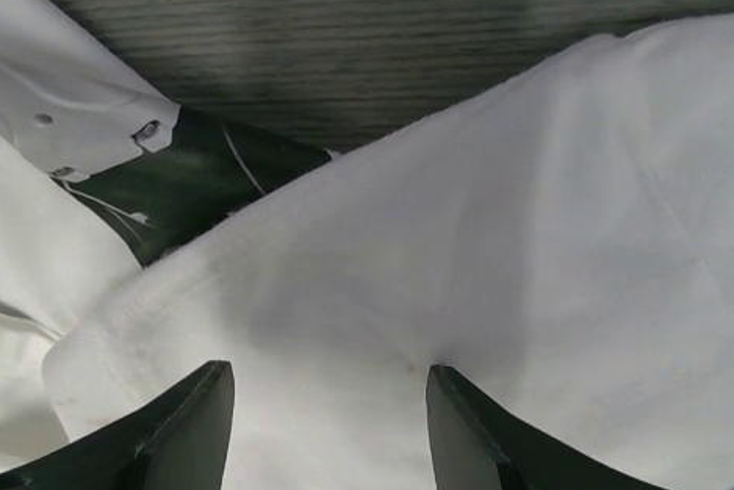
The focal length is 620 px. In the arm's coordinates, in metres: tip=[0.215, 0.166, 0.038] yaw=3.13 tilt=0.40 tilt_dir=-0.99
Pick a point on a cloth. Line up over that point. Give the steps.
Cloth: pixel (601, 238)
Where the gripper would land: (345, 332)
Gap right in the image ≈ 0.060 m
Gap up in the image ≈ 0.032 m
Image right, in the arm's axes = (cos(yaw), sin(yaw)) = (cos(3.13), sin(3.13)) = (-1.000, 0.012)
Image up, in the arm's axes = (-sin(yaw), cos(yaw)) = (-0.012, -1.000)
Move = gap right × image right + gap up × image up = 0.060 × (-1.000, 0.012) + 0.032 × (-0.012, -1.000) = (-0.060, -0.031) m
Target = tip + move = (0.215, 0.166) + (-0.060, -0.031) = (0.155, 0.135) m
Length of the move = √((-0.060)² + (-0.031)²) = 0.068 m
Lined up before the move (within 0.02 m)? 0.068 ≥ 0.02, so no
